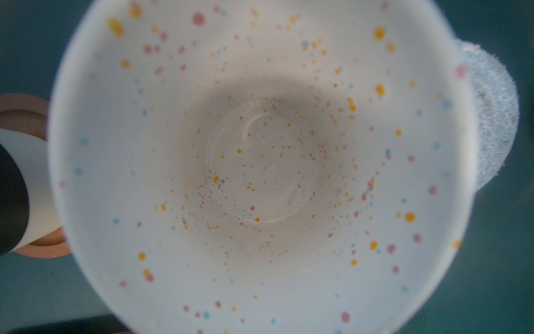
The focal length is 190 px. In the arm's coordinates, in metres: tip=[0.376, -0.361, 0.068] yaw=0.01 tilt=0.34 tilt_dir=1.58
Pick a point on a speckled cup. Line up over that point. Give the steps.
Speckled cup: at (262, 136)
Where the gripper would land: (262, 242)
Error right in the image ~ 0.001 m
Error up in the image ~ 0.075 m
Image right, in the arm's axes = (cos(yaw), sin(yaw)) = (cos(0.01), sin(0.01)) = (1.000, 0.010)
Image up, in the arm's axes = (-sin(yaw), cos(yaw)) = (-0.010, 1.000)
Move = error right * image right + error up * image up = 0.001 * (1.000, 0.010) + 0.075 * (-0.010, 1.000) = (0.000, 0.075) m
Goal = tip + move = (0.376, -0.361) + (0.000, 0.075) = (0.376, -0.286) m
Length of the move = sqrt(0.000**2 + 0.075**2) = 0.075 m
Already lined up (within 0.02 m)? 0.075 >= 0.02, so no
